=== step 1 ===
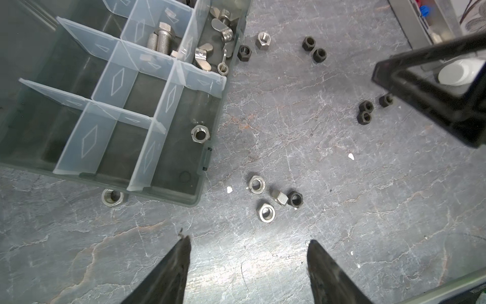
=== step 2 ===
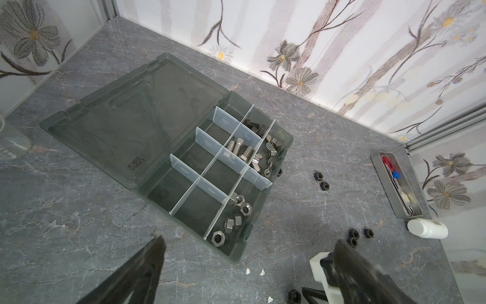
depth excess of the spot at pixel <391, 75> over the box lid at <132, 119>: 192 mm
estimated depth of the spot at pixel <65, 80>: 344 mm
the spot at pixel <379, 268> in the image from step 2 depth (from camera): 417 mm
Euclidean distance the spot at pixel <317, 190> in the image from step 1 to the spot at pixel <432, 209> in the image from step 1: 242 mm
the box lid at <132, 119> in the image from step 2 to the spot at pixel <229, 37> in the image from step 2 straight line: 353 mm
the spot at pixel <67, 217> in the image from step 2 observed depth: 259 mm
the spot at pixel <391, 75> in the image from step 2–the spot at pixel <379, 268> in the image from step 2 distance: 533 mm
